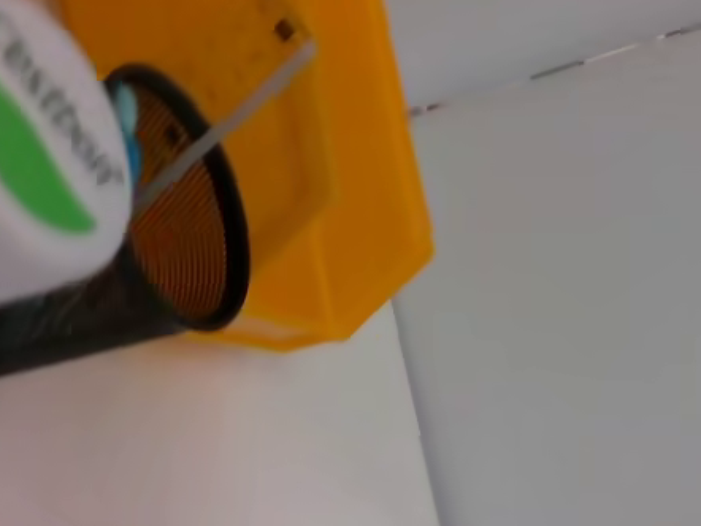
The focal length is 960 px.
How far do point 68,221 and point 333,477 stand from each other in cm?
53.2

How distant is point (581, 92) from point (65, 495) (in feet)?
1.916

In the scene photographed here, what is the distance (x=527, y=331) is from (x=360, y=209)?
341 millimetres

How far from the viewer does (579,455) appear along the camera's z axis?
783 mm

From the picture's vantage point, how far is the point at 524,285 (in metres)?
0.814

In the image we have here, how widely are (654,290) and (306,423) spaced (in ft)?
1.097

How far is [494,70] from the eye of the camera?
80.0 cm

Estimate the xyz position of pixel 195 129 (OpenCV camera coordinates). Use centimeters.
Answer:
(-4.9, -4.3, 31.4)

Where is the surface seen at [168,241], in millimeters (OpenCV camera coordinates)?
(-61, -7, 329)

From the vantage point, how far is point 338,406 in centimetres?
65.3

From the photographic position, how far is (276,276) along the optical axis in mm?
512

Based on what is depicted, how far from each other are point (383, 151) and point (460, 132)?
0.347 meters

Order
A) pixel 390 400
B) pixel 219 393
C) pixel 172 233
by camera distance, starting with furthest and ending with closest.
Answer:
pixel 390 400, pixel 219 393, pixel 172 233

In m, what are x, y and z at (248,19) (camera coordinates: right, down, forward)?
(-0.042, -0.100, 0.405)

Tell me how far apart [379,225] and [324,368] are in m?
0.171

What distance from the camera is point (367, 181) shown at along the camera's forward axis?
1.683 feet

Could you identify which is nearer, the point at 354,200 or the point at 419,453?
the point at 354,200

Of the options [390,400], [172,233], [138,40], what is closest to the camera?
[172,233]

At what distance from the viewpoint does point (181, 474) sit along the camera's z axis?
445 millimetres

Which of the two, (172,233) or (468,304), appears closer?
(172,233)

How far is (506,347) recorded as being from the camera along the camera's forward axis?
0.814m

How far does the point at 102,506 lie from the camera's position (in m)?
0.384
